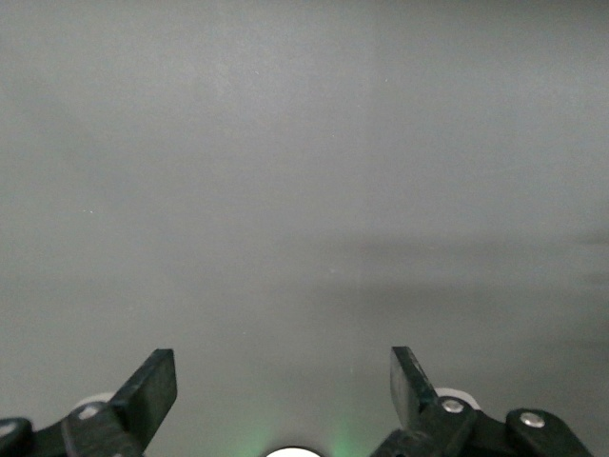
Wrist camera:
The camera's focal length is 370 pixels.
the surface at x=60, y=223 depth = 581 millimeters
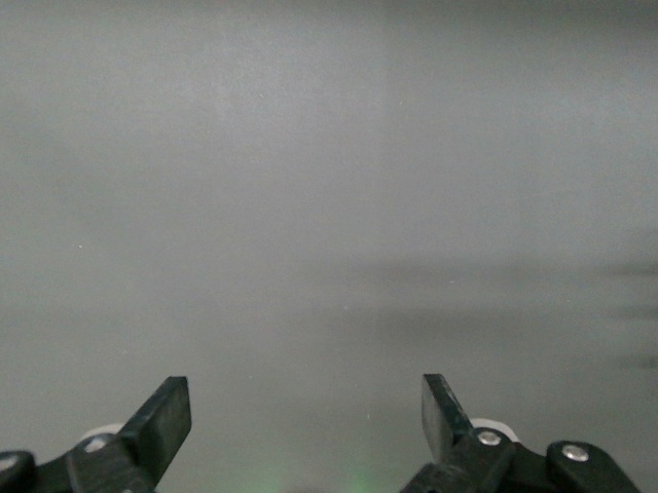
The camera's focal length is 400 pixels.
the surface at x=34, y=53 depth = 511 millimeters
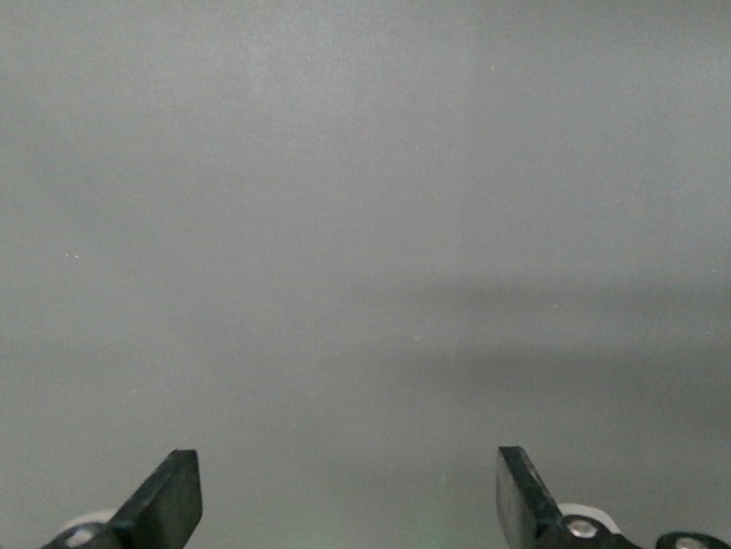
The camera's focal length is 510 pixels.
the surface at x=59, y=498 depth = 652 millimeters
